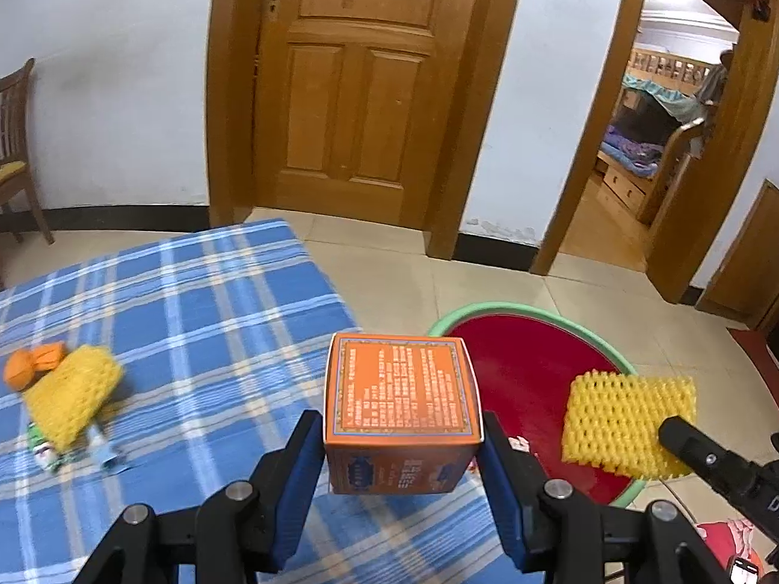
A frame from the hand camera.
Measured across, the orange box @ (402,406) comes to 4.7 cm.
